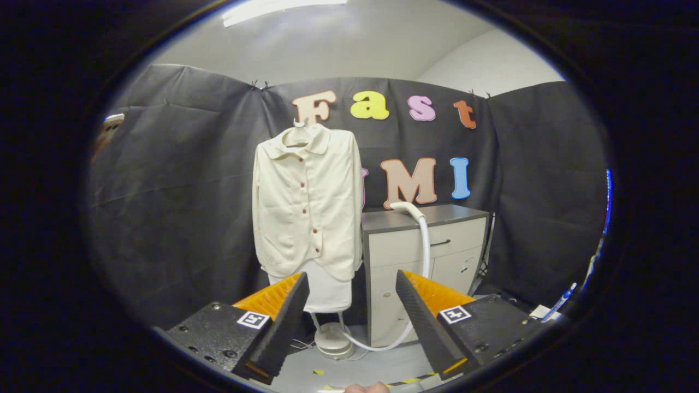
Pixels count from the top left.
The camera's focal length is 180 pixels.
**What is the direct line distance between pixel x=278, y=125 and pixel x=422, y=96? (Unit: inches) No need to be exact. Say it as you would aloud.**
Thirty-eight inches

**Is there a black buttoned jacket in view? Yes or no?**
No

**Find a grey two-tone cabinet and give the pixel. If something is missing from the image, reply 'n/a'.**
x=457, y=257

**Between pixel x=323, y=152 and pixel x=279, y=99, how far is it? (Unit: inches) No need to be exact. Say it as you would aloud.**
Twenty-eight inches

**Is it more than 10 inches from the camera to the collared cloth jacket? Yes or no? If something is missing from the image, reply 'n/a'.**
Yes

